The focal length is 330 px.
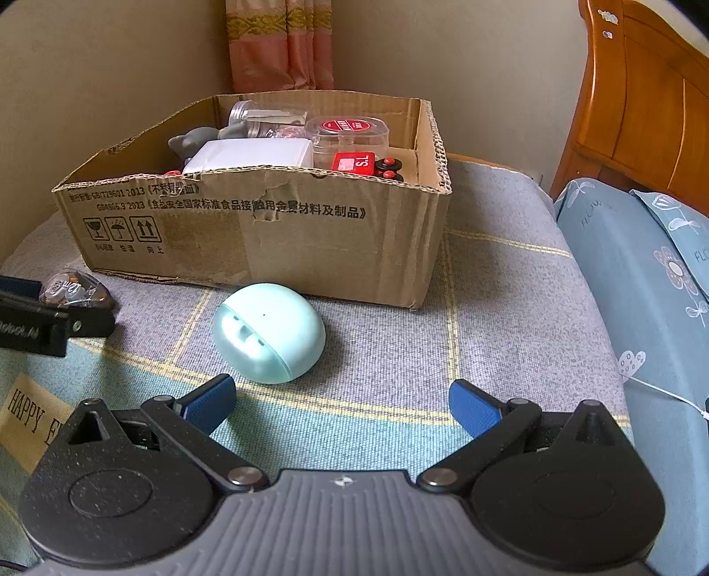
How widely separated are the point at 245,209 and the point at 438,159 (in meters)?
0.10

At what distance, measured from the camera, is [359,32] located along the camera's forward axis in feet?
2.34

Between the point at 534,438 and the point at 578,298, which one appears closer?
the point at 534,438

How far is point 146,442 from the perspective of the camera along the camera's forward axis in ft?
0.26

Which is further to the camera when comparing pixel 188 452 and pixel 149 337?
pixel 149 337

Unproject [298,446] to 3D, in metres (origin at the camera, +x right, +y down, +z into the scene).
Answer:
(-0.019, 0.062, 0.133)

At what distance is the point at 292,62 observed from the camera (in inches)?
22.24

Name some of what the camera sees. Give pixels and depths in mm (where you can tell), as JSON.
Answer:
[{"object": "pink curtain", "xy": [282, 44], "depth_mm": 523}, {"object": "wooden headboard", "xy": [643, 102]}, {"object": "mint green oval case", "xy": [268, 332], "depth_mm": 146}, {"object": "cardboard box", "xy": [266, 239], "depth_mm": 160}]

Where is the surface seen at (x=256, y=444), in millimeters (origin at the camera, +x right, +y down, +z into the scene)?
(-38, 62, 132)

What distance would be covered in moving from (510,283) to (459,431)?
4.64 inches

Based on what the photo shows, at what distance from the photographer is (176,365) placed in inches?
6.20

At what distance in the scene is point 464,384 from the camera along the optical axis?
122 mm

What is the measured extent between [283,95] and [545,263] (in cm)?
31.5

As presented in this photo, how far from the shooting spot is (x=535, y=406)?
8.2 cm

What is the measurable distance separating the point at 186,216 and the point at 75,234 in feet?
0.36

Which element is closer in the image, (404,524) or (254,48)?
(404,524)

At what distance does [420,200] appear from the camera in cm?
13.1

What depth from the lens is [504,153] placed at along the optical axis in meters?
0.88
